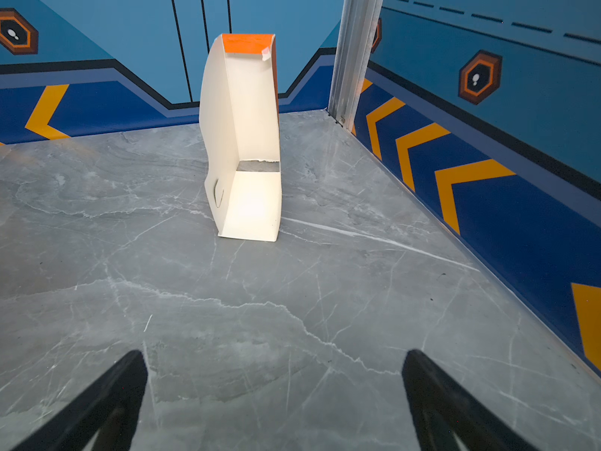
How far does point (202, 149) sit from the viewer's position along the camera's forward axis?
33.0cm

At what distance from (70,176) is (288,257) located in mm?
273

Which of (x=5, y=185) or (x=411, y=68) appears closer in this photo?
(x=5, y=185)

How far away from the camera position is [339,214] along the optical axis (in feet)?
0.89

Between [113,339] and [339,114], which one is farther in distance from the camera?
[339,114]

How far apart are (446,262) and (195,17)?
41.6 centimetres

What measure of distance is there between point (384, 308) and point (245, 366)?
0.11m

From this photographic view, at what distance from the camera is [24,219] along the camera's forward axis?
8.79 inches

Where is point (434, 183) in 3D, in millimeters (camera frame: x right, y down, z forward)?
(176, -53, 354)

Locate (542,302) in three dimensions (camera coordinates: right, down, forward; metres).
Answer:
(0.233, 0.069, 0.270)

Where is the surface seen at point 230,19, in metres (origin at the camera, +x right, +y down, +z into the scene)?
(-0.101, -0.275, 0.345)

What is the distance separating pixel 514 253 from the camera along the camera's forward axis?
284 mm

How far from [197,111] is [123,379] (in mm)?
417

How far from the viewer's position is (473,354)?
19.2 centimetres

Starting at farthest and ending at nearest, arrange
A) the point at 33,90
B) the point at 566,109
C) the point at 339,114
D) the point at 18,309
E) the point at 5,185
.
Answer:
the point at 339,114
the point at 33,90
the point at 5,185
the point at 566,109
the point at 18,309

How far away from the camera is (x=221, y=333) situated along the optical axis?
0.586 ft

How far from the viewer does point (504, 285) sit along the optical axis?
299 millimetres

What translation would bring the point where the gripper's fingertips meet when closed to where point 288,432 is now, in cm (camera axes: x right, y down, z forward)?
(0.2, 6.3, 5.3)

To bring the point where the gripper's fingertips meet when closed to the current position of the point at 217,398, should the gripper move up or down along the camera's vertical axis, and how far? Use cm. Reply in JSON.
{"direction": "down", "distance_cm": 5.1}

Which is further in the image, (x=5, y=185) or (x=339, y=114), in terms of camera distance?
(x=339, y=114)

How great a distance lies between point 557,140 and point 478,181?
73 millimetres

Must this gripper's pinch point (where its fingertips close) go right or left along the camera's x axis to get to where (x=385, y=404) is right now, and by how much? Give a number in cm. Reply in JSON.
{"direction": "right", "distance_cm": 6.2}

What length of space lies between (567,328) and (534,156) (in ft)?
0.49

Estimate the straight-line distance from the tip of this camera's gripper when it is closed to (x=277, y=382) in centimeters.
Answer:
8.3

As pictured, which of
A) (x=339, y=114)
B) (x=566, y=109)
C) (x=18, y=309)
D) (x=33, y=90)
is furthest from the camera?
(x=339, y=114)

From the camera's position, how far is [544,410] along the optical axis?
0.17 metres

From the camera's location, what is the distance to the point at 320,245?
9.52 inches
